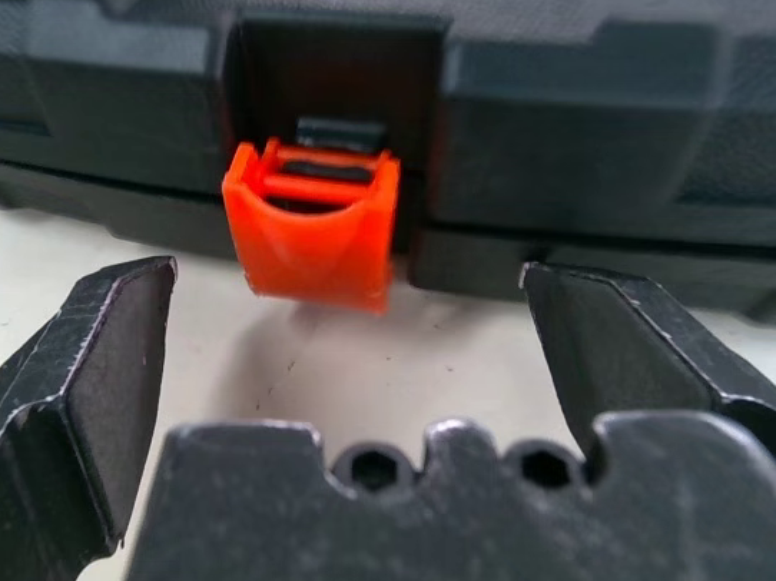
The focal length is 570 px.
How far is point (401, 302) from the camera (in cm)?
13.2
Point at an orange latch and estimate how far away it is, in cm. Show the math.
Position in the image: (312, 221)
Opposite edges: (227, 213), (392, 233)
Size in the image = sqrt((392 - 227)^2 + (233 - 213)^2) = 166 px
Physical size ≈ 2.6 cm
Distance from the camera = focal length * physical size / size in the image = 570 * 2.6 / 166 = 8.9 cm
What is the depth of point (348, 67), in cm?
9.2
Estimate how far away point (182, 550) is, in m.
0.042
